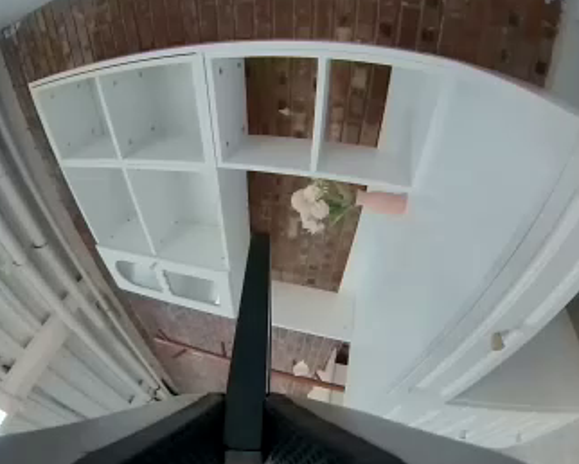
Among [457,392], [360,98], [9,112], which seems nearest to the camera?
[457,392]

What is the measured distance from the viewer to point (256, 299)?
12.7cm

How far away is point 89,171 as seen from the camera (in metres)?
0.93

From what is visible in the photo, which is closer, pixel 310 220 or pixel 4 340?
pixel 310 220

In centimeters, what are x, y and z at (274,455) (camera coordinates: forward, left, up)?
(8.5, 0.3, -8.5)

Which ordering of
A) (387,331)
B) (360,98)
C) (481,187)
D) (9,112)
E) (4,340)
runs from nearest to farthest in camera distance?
(481,187) → (387,331) → (360,98) → (9,112) → (4,340)

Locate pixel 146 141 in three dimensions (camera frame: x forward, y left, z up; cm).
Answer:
(84.5, 48.0, 32.5)

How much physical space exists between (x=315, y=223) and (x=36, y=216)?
67.10 inches

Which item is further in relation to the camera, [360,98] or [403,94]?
[360,98]

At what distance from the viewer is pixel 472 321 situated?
359 millimetres

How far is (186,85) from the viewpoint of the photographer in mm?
815

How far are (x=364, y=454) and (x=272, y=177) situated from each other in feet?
3.44

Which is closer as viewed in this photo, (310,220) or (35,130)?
(310,220)

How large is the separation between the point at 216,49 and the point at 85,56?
31.35 inches

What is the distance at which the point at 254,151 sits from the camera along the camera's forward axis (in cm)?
76.3

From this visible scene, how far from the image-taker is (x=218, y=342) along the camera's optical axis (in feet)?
6.82

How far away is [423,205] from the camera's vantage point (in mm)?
590

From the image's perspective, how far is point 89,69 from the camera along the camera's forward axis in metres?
0.57

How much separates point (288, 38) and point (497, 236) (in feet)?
2.54

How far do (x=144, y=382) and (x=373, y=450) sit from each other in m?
3.57

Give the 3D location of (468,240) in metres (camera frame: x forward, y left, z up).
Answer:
(0.373, -0.261, -0.007)

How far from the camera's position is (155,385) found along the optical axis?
2.71 m

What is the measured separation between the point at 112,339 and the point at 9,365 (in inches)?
35.14
